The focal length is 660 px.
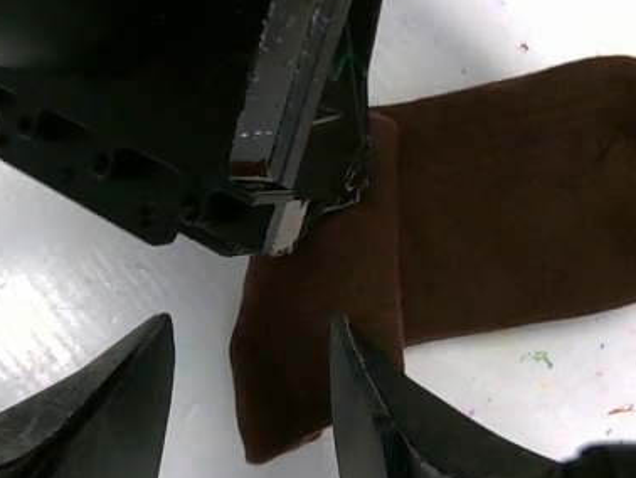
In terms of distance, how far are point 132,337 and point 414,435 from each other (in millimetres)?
63

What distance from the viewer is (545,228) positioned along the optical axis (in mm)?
211

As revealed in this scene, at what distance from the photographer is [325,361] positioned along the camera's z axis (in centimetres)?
18.6

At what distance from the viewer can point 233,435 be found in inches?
7.95

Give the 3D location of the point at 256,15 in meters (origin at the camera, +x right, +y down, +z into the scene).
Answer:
(-0.008, -0.029, 0.087)

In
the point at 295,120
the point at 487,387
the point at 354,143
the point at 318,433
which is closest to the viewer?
the point at 295,120

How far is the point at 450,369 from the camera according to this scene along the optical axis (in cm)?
21.3

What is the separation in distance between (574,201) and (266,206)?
5.63 inches

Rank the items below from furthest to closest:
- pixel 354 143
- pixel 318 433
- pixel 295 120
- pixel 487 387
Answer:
pixel 487 387 → pixel 318 433 → pixel 354 143 → pixel 295 120

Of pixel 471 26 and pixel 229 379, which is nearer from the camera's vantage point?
pixel 229 379

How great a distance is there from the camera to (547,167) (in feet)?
0.69

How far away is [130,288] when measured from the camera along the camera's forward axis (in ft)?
0.66

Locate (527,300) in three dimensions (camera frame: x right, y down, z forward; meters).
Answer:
(0.064, 0.019, 0.209)

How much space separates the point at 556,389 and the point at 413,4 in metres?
0.13

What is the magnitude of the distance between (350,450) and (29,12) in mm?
78

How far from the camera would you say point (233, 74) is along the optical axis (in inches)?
3.54

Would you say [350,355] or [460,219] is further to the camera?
[460,219]

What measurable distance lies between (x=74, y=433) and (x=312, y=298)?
0.365 ft

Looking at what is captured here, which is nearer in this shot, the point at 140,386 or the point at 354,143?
the point at 140,386

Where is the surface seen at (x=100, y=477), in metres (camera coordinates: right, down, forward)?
(-0.030, 0.033, 0.088)

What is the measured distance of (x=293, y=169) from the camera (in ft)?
0.37

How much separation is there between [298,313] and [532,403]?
0.09 metres

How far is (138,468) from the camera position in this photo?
0.366ft
